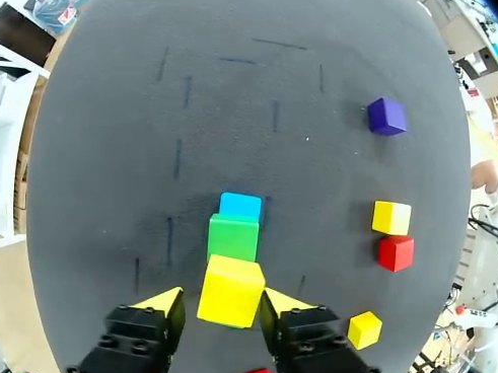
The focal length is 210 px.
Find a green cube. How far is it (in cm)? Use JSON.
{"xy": [233, 235], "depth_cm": 13.0}
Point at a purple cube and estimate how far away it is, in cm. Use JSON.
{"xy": [386, 114], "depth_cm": 14.2}
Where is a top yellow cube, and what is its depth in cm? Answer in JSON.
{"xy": [390, 220], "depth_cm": 15.3}
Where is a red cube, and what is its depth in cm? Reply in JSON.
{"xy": [396, 250], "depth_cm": 15.5}
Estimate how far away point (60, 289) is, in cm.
20.5
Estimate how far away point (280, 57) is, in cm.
17.1
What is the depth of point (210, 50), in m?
0.174
